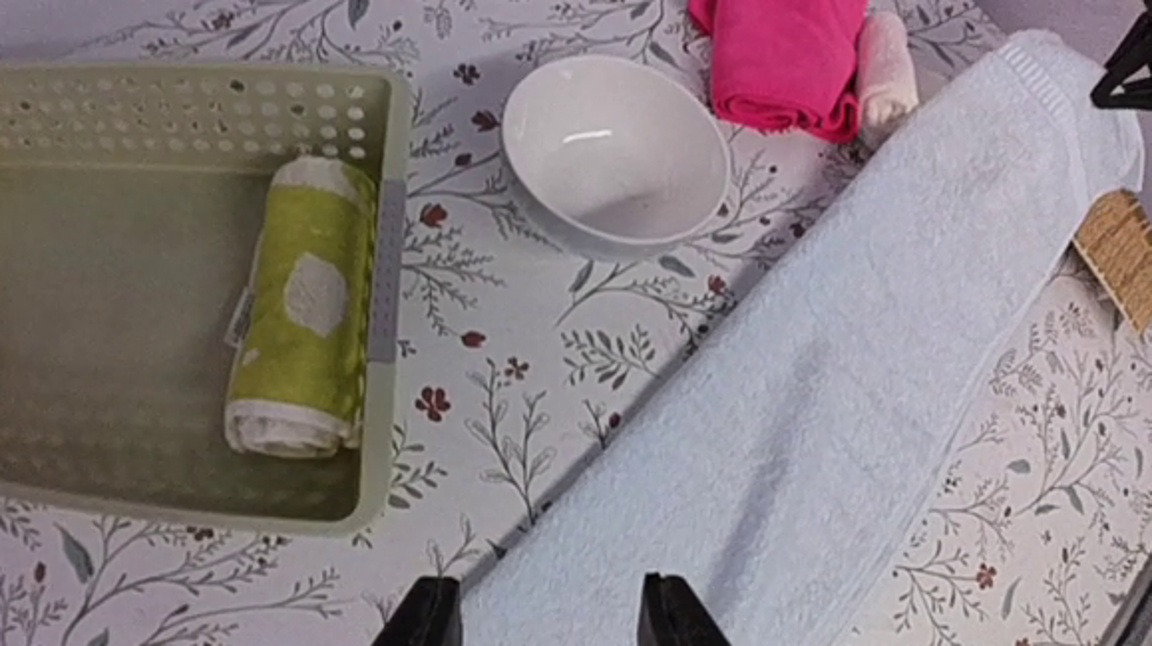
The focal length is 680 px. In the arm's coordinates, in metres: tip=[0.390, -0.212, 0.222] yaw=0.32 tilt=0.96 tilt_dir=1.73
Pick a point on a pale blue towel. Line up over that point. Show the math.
Pale blue towel: at (768, 480)
Going straight down, the gripper lands at: (450, 598)
Gap right in the image ~ 0.165 m
Gap up in the image ~ 0.058 m
Image right, in the arm's axes = (cos(yaw), sin(yaw)) = (cos(0.32), sin(0.32)) = (0.949, 0.315)
Image up, in the arm's axes = (-sin(yaw), cos(yaw)) = (-0.315, 0.949)
Move = gap right * image right + gap up * image up = 0.165 * (0.949, 0.315) + 0.058 * (-0.315, 0.949) = (0.138, 0.107) m
Target = tip + move = (0.390, -0.212) + (0.138, 0.107) = (0.528, -0.105) m
Length of the move = sqrt(0.138**2 + 0.107**2) = 0.175 m
Already lined up (within 0.02 m)? 0.175 >= 0.02, so no
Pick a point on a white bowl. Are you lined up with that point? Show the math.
White bowl: at (615, 152)
Going straight down, the gripper lands at: (450, 598)
Gap right in the image ~ 0.079 m
Gap up in the image ~ 0.237 m
Image right, in the arm's axes = (cos(yaw), sin(yaw)) = (cos(0.32), sin(0.32)) = (0.949, 0.315)
Image up, in the arm's axes = (-sin(yaw), cos(yaw)) = (-0.315, 0.949)
Move = gap right * image right + gap up * image up = 0.079 * (0.949, 0.315) + 0.237 * (-0.315, 0.949) = (0.000, 0.250) m
Target = tip + move = (0.390, -0.212) + (0.000, 0.250) = (0.390, 0.038) m
Length of the move = sqrt(0.000**2 + 0.250**2) = 0.250 m
Lined up (within 0.02 m)? 0.250 >= 0.02, so no
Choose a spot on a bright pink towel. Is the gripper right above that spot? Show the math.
Bright pink towel: at (786, 20)
Going straight down, the gripper lands at: (450, 598)
Gap right in the image ~ 0.207 m
Gap up in the image ~ 0.361 m
Image right, in the arm's axes = (cos(yaw), sin(yaw)) = (cos(0.32), sin(0.32)) = (0.949, 0.315)
Image up, in the arm's axes = (-sin(yaw), cos(yaw)) = (-0.315, 0.949)
Move = gap right * image right + gap up * image up = 0.207 * (0.949, 0.315) + 0.361 * (-0.315, 0.949) = (0.083, 0.408) m
Target = tip + move = (0.390, -0.212) + (0.083, 0.408) = (0.473, 0.196) m
Length of the move = sqrt(0.083**2 + 0.408**2) = 0.416 m
Lined up (within 0.02 m)? 0.416 >= 0.02, so no
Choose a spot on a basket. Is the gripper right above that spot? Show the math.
Basket: at (92, 191)
Going straight down, the gripper lands at: (450, 598)
Gap right in the image ~ -0.220 m
Gap up in the image ~ 0.191 m
Image right, in the arm's axes = (cos(yaw), sin(yaw)) = (cos(0.32), sin(0.32)) = (0.949, 0.315)
Image up, in the arm's axes = (-sin(yaw), cos(yaw)) = (-0.315, 0.949)
Move = gap right * image right + gap up * image up = -0.220 * (0.949, 0.315) + 0.191 * (-0.315, 0.949) = (-0.269, 0.112) m
Target = tip + move = (0.390, -0.212) + (-0.269, 0.112) = (0.121, -0.100) m
Length of the move = sqrt((-0.269)**2 + 0.112**2) = 0.291 m
Lined up (within 0.02 m)? 0.291 >= 0.02, so no
